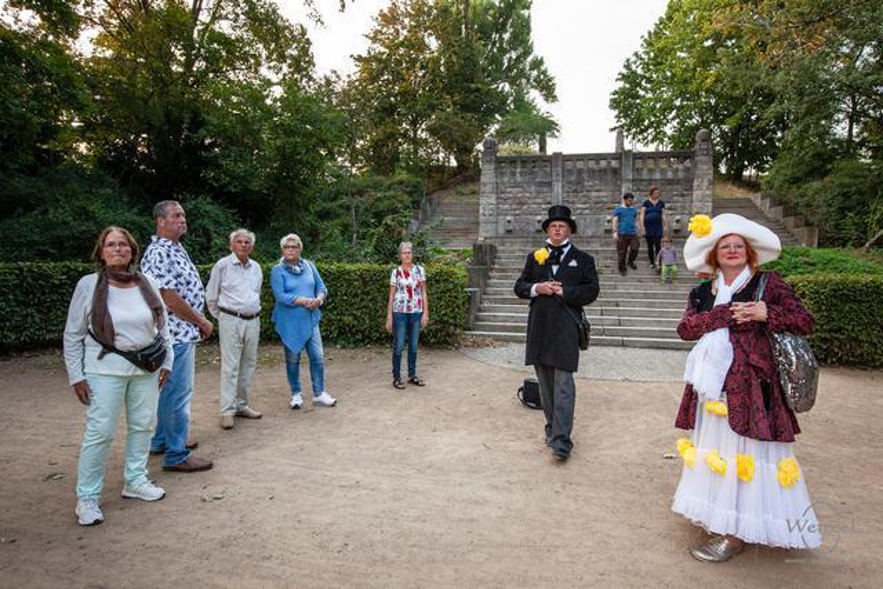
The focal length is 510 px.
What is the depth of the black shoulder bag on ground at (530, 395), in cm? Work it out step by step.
Endpoints: (529, 377), (529, 408)
True size ~ 34.9 cm
Apparent size = 408 - 377 = 31 px
Depth = focal length * true size / apparent size = 510 * 34.9 / 31 = 574.2 cm
